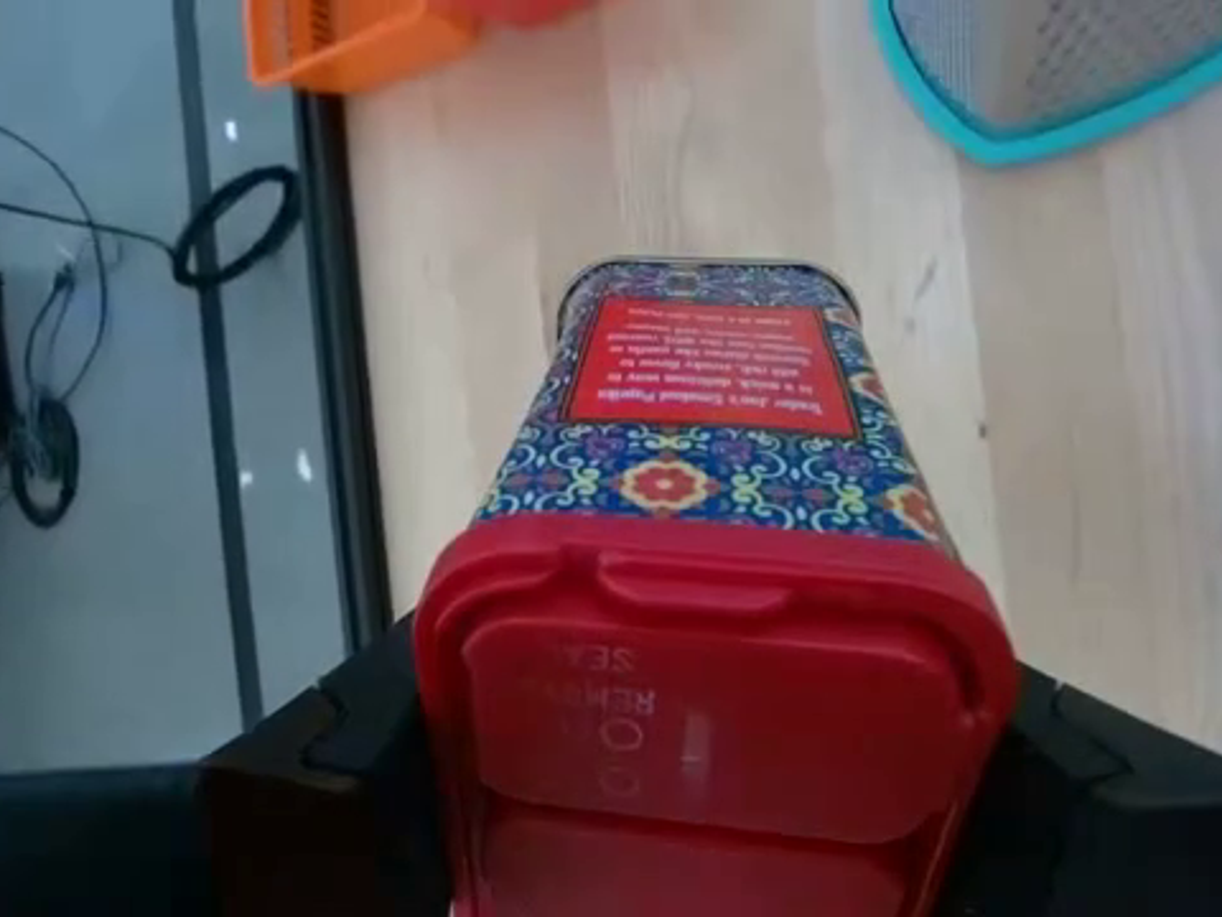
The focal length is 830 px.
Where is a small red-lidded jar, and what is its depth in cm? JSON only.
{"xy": [716, 658], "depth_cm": 6.1}
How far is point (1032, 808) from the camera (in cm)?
6.7
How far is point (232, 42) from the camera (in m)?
1.663
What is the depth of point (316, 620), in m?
1.609
